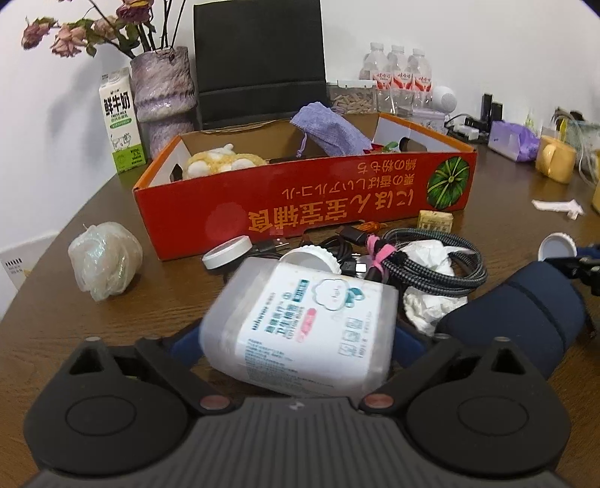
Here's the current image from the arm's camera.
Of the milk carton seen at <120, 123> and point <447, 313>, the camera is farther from the milk carton seen at <120, 123>.
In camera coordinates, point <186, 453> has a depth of 0.04 meters.
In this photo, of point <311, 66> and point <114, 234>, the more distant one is point <311, 66>.
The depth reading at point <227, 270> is 0.22 meters.
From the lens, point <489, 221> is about 0.26 meters away.
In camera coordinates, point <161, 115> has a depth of 0.46 meters.
